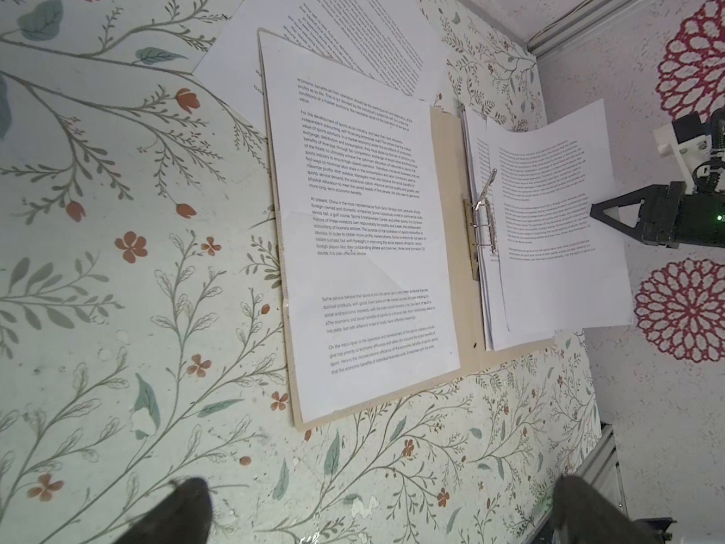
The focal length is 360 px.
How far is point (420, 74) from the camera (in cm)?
44.8
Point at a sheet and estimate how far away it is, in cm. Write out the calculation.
Location: (359, 195)
Endpoints: (345, 67), (378, 396)
Apparent size = sqrt((378 - 345)**2 + (396 - 67)**2) = 331 px
Physical size ~ 30.1 cm
Distance from the camera = focal length * physical size / apparent size = 360 * 30.1 / 331 = 32.7 cm
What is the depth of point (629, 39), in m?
0.66
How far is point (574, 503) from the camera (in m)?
0.09
